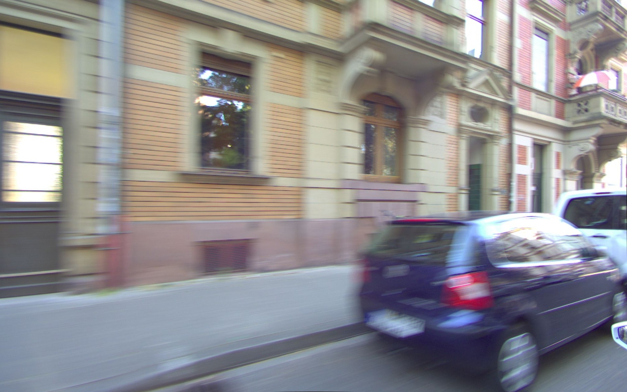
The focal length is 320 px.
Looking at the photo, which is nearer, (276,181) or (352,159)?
(276,181)

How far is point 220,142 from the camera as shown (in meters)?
11.2

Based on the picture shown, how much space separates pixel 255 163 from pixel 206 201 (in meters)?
1.13

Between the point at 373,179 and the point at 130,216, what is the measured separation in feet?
16.4

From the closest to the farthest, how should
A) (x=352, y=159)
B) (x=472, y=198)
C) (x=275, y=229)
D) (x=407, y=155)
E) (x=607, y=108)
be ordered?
1. (x=275, y=229)
2. (x=352, y=159)
3. (x=407, y=155)
4. (x=472, y=198)
5. (x=607, y=108)

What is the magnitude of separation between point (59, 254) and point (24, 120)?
1.87 metres

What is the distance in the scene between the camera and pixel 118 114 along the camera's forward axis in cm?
474

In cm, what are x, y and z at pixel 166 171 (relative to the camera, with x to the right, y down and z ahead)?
(-241, -42, 518)

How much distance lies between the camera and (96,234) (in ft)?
15.2

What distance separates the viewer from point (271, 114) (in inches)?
241

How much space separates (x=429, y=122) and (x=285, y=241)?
4.88 metres

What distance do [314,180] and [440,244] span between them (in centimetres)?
293

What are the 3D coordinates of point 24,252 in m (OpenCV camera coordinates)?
(-4.04, 0.72, 4.47)

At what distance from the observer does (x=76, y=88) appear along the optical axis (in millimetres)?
4573

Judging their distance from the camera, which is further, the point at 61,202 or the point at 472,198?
the point at 472,198

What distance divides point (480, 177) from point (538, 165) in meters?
3.51

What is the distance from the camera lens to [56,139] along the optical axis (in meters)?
4.67

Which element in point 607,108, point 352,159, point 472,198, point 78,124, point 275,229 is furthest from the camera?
point 607,108

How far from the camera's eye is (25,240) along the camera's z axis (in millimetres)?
4469

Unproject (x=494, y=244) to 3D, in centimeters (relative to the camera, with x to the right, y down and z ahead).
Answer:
(152, 38, 273)

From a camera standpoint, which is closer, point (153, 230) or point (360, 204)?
point (153, 230)

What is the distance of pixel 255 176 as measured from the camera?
231 inches

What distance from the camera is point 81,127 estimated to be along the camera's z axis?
179 inches
